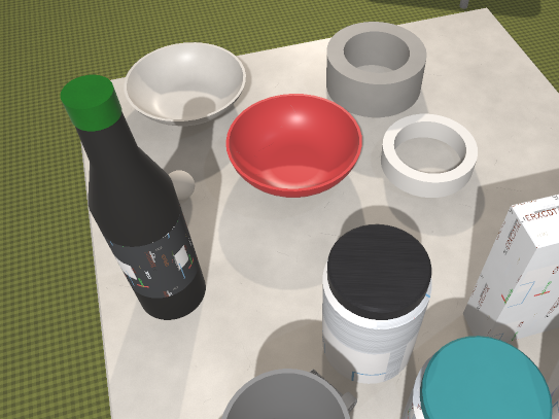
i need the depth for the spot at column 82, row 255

approximately 140.8 centimetres

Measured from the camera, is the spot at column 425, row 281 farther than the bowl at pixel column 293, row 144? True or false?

false

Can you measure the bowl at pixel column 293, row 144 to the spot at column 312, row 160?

approximately 3.1 centimetres

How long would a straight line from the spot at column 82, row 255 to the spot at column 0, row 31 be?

approximately 101.8 centimetres

